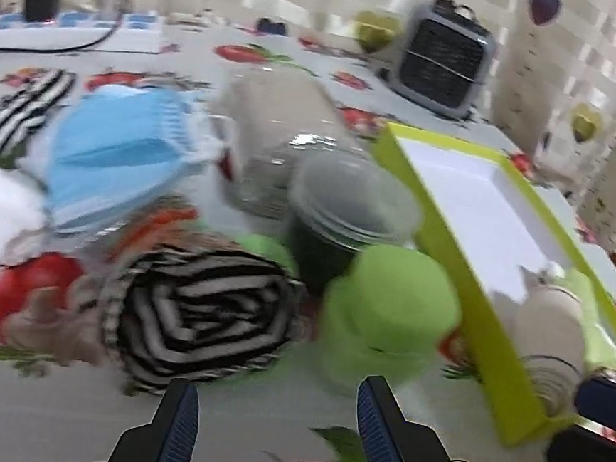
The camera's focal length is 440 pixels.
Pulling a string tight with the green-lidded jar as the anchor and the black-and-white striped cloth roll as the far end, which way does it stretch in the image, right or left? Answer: left
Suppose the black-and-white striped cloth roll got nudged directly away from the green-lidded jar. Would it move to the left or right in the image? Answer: left
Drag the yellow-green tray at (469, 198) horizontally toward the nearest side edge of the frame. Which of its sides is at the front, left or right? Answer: right
